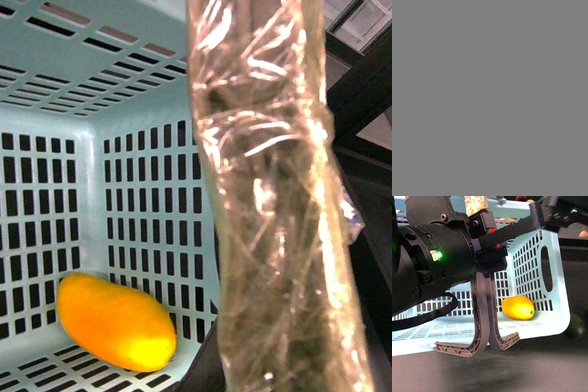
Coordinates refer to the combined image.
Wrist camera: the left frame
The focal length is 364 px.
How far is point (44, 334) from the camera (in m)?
0.298
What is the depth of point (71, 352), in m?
0.283
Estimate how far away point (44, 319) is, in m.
0.302
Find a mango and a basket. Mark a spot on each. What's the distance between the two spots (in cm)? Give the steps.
Mango: at (115, 323), depth ~ 26.3 cm
Basket: at (11, 182), depth ~ 28.5 cm
Gap across the image ~ 13.8 cm
Depth gap = 28.5 - 26.3 = 2.2 cm
Distance = sqrt(gap across the image**2 + depth gap**2) = sqrt(13.8**2 + 2.2**2) = 14.0 cm
